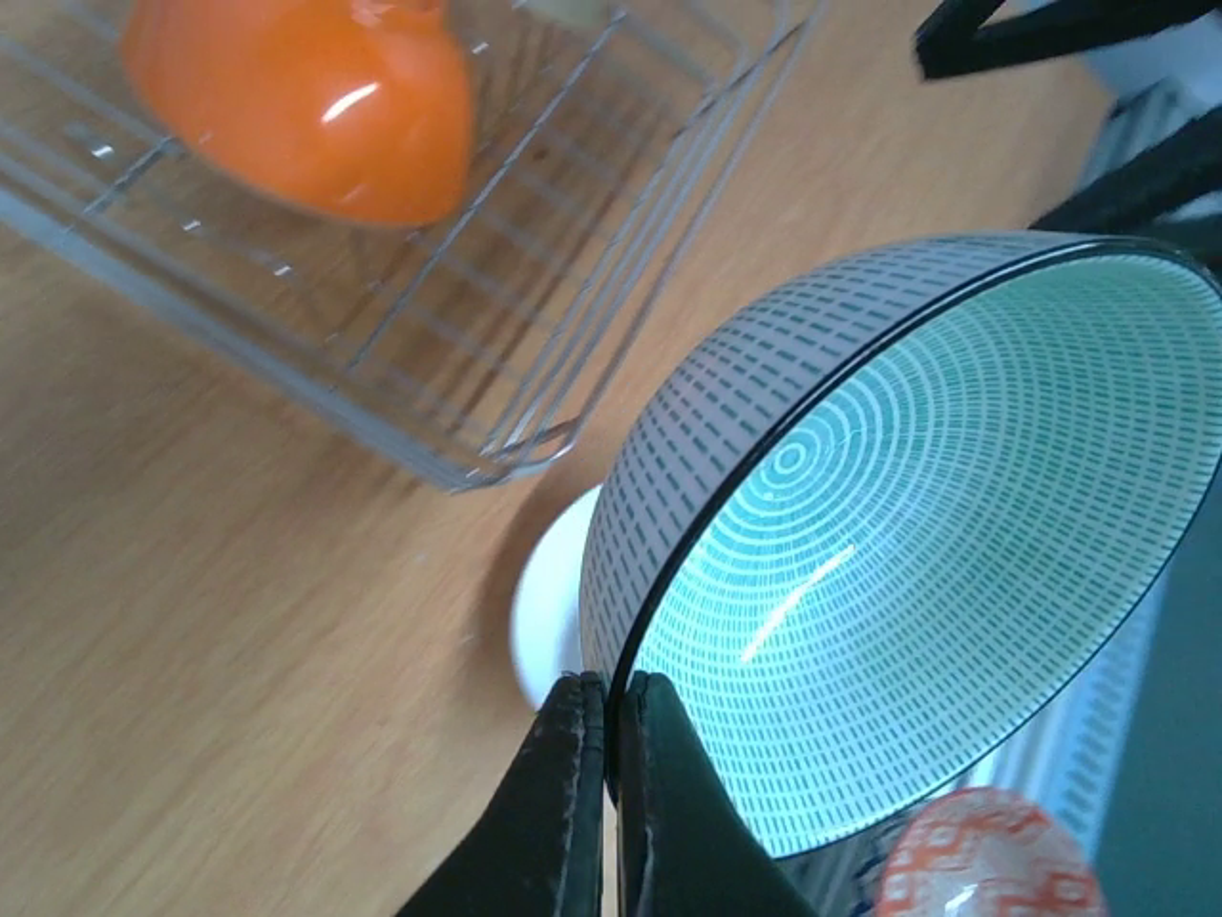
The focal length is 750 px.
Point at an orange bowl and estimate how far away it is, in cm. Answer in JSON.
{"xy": [333, 104], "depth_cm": 22.1}
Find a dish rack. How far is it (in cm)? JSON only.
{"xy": [461, 342], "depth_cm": 34.3}
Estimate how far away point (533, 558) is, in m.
0.303
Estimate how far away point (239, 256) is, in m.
0.317
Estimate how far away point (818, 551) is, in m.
0.162
